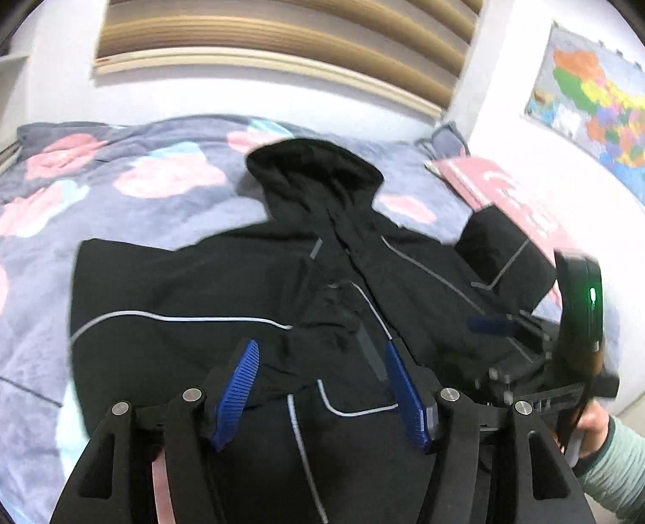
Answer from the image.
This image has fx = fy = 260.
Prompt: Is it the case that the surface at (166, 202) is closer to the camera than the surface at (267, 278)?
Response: No

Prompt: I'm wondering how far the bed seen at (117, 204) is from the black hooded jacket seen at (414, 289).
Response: 53.5 centimetres

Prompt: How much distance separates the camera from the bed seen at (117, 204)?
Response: 35.4 centimetres

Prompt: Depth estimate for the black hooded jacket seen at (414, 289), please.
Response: 40.0 centimetres

